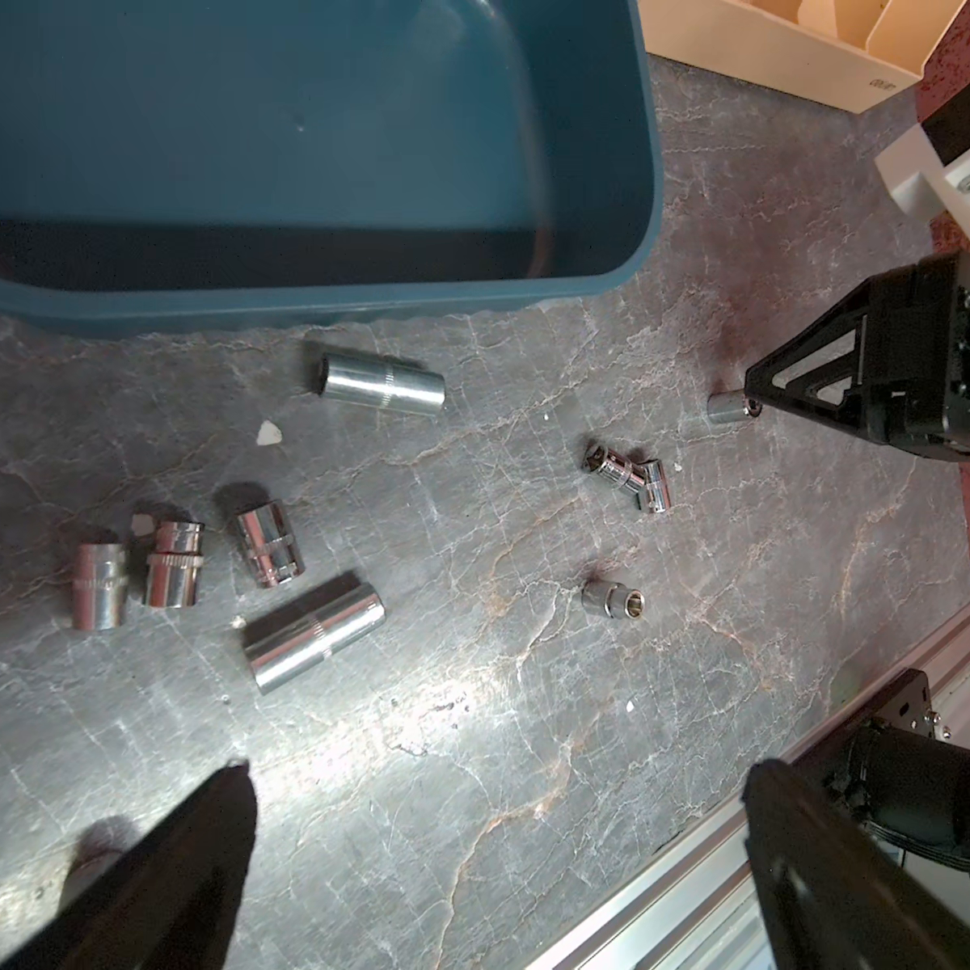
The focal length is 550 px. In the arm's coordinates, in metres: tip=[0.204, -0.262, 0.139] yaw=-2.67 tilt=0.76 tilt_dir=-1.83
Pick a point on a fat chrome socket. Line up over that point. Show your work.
Fat chrome socket: at (179, 537)
Where the gripper would land: (326, 655)
Offset right in the picture ≈ -0.046 m
Offset up in the picture ≈ 0.039 m
Picture right, in the arm's axes = (cos(yaw), sin(yaw)) = (cos(-2.67), sin(-2.67)) = (-0.891, -0.454)
Picture up, in the arm's axes = (-sin(yaw), cos(yaw)) = (0.454, -0.891)
Move = offset right * picture right + offset up * picture up = -0.046 * (-0.891, -0.454) + 0.039 * (0.454, -0.891) = (0.059, -0.014) m
Goal = tip + move = (0.204, -0.262) + (0.059, -0.014) = (0.263, -0.276) m
Length of the move = sqrt(0.059^2 + (-0.014)^2) = 0.061 m
Lined up already (within 0.02 m)? 0.061 >= 0.02, so no
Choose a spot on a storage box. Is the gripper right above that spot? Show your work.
Storage box: at (766, 42)
Where the gripper would land: (326, 655)
Offset right in the picture ≈ 0.240 m
Offset up in the picture ≈ 0.305 m
Picture right, in the arm's axes = (cos(yaw), sin(yaw)) = (cos(-2.67), sin(-2.67)) = (-0.891, -0.454)
Picture up, in the arm's axes = (-sin(yaw), cos(yaw)) = (0.454, -0.891)
Move = offset right * picture right + offset up * picture up = 0.240 * (-0.891, -0.454) + 0.305 * (0.454, -0.891) = (-0.075, -0.381) m
Goal = tip + move = (0.204, -0.262) + (-0.075, -0.381) = (0.129, -0.643) m
Length of the move = sqrt((-0.075)^2 + (-0.381)^2) = 0.388 m
Lined up (within 0.02 m)? 0.388 >= 0.02, so no
